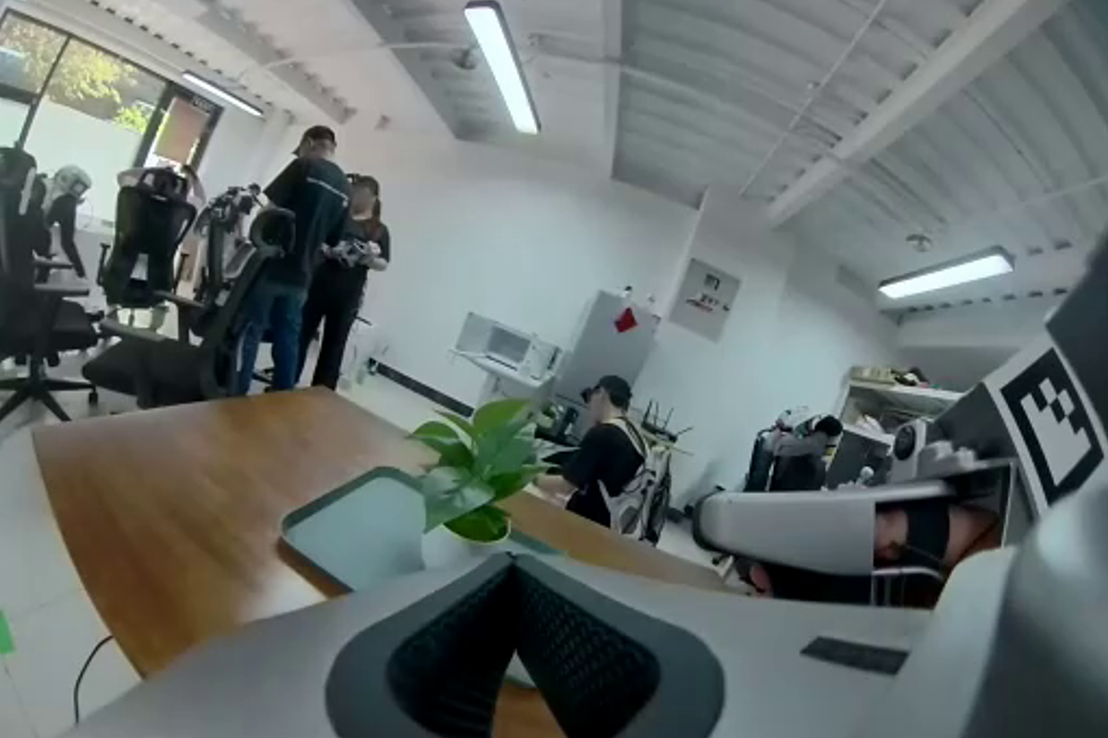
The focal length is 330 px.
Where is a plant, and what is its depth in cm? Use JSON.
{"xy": [489, 461], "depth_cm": 34.0}
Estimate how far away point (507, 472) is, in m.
0.34
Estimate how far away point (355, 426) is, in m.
0.64
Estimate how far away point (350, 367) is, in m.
2.83
